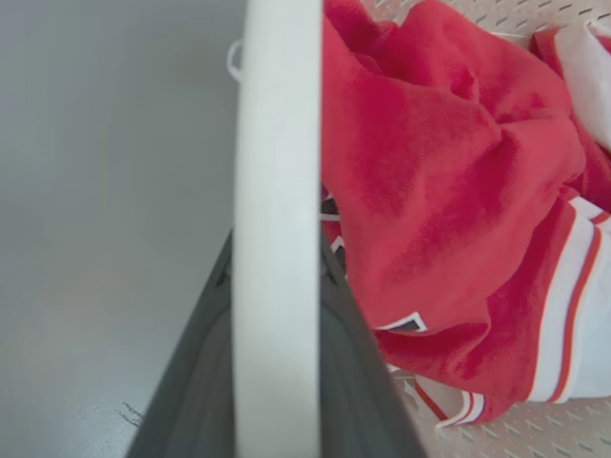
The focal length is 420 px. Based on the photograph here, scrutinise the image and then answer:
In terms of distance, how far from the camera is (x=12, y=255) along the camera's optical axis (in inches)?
8.16

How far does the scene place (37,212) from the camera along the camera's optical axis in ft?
0.686

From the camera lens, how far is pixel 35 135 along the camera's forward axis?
20.5 centimetres

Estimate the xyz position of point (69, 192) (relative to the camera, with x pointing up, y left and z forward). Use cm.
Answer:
(1.9, 12.8, 21.3)

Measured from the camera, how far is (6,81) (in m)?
0.198

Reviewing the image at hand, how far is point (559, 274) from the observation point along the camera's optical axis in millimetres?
157

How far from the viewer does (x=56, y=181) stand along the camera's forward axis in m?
0.211

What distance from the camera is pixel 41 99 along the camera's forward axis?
204mm

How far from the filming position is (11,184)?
20.4 cm

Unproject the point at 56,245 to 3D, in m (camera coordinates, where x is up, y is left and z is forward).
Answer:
(-0.009, 0.134, 0.213)

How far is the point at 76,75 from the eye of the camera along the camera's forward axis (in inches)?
8.15
